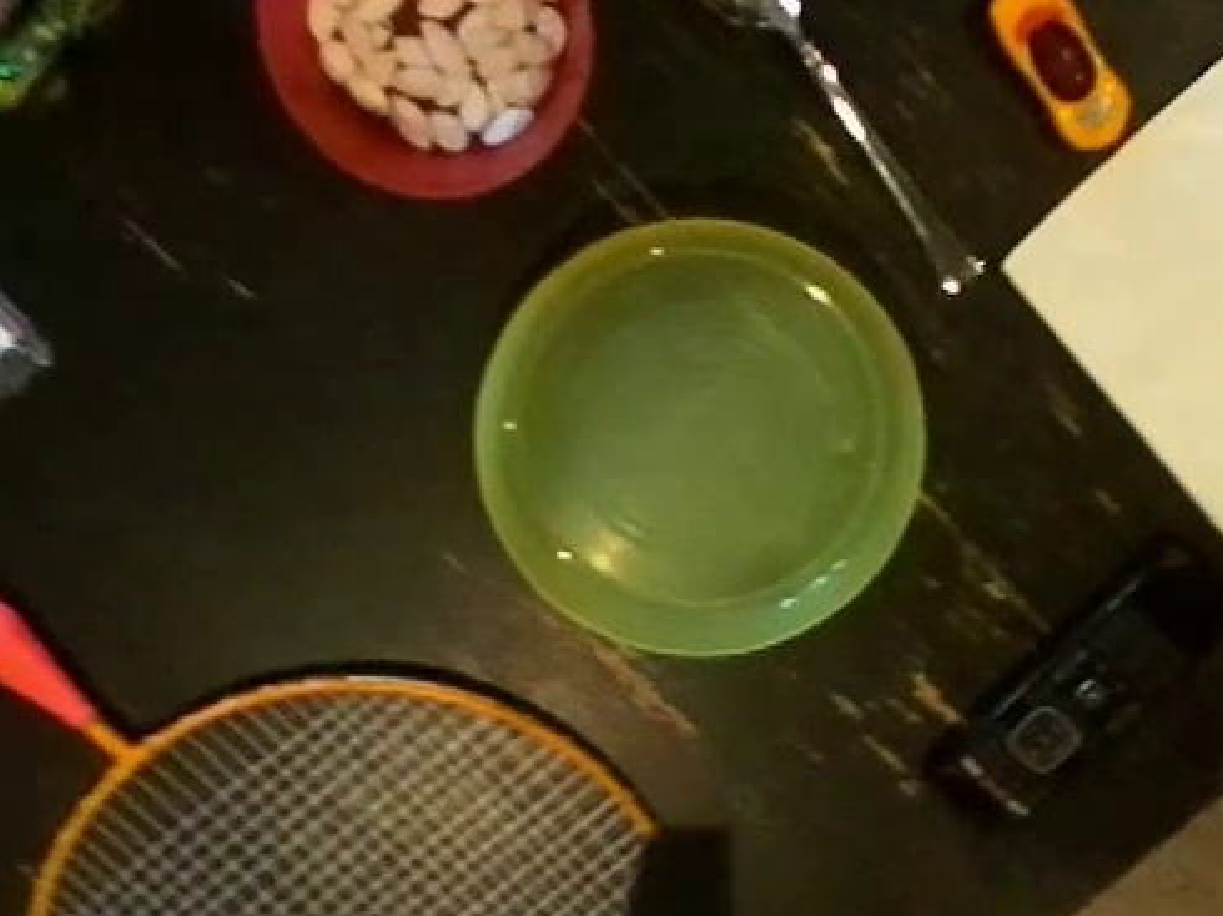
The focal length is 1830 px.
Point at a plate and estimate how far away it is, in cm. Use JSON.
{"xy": [700, 438], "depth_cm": 77.9}
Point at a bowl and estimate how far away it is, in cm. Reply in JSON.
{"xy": [288, 48], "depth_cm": 70.1}
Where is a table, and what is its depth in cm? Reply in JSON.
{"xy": [280, 512], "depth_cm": 77.3}
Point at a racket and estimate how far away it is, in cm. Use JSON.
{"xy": [340, 894], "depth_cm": 83.8}
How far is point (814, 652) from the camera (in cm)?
81.9
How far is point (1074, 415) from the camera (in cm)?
79.1
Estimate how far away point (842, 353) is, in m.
0.77
